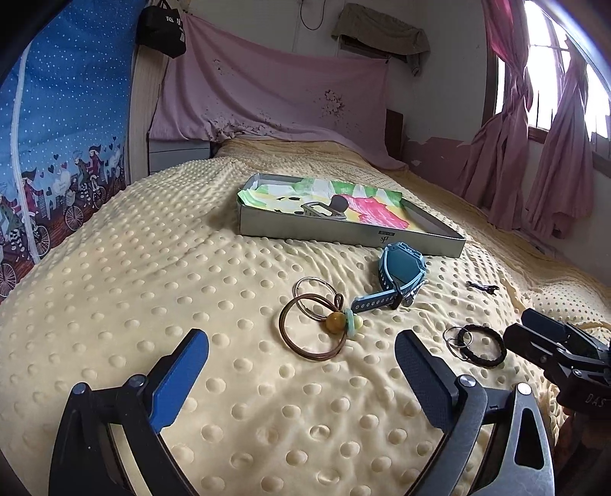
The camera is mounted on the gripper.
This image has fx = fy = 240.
Can you estimate how far the grey tray seen at 344,229 is from the amber bead seen at 334,321? Answer in a sentence. Answer: The Euclidean distance from the amber bead seen at 334,321 to the grey tray seen at 344,229 measures 0.133 metres.
From the camera, how far is the blue watch seen at 401,267? Answer in a sentence. Answer: The distance from the camera to the blue watch seen at 401,267 is 0.255 metres.
I'd like to know which is nearer the camera: the point at 146,340 or the grey tray seen at 344,229. Answer in a sentence. Answer: Of the point at 146,340 and the grey tray seen at 344,229, the camera is closer to the point at 146,340.
How far off is the blue watch seen at 401,267 from the point at 424,140? Answer in a sentence. Answer: Going straight from the point at 424,140 to the blue watch seen at 401,267 covers 1.789 metres.
